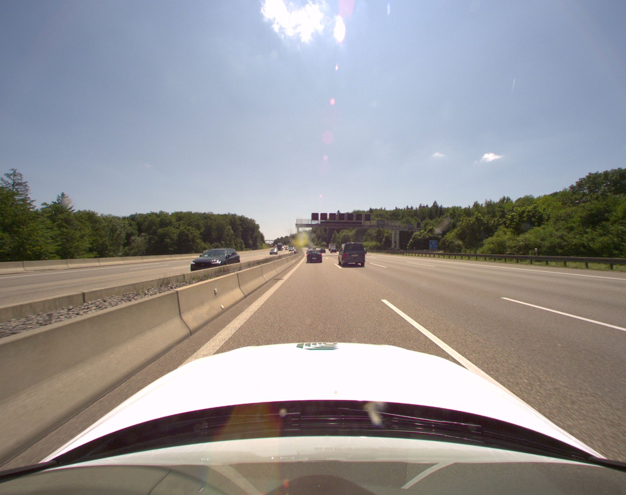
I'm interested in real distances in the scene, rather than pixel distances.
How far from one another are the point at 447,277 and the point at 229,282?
34.3 feet

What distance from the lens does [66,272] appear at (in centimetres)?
1962

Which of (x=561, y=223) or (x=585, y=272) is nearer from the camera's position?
(x=585, y=272)

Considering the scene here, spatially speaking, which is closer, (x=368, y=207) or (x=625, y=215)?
(x=625, y=215)

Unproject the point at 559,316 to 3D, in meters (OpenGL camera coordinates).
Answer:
(5.21, -1.43, -5.29)

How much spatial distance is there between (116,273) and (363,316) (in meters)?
19.5

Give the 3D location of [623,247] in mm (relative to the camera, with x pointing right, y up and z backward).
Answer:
(23028, -4, -18571)

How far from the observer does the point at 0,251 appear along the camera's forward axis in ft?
135

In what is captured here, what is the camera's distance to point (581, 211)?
22987mm

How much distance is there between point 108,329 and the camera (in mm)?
2996

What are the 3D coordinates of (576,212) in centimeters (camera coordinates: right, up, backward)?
(2593, 342, -2464)

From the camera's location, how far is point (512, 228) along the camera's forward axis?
32.4m

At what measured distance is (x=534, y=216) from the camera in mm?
29837

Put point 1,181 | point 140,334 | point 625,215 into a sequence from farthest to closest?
point 1,181, point 625,215, point 140,334

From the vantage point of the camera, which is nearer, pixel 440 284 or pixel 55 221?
pixel 440 284

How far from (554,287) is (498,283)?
5.26 ft

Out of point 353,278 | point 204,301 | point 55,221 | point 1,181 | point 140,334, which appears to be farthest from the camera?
point 55,221

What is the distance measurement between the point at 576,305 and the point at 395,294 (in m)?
4.31

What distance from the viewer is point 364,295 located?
26.2 ft

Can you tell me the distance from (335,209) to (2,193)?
203 ft

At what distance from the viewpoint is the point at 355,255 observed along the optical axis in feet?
63.8

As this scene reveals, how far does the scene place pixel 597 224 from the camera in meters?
21.1

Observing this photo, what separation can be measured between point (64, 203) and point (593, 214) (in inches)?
4358
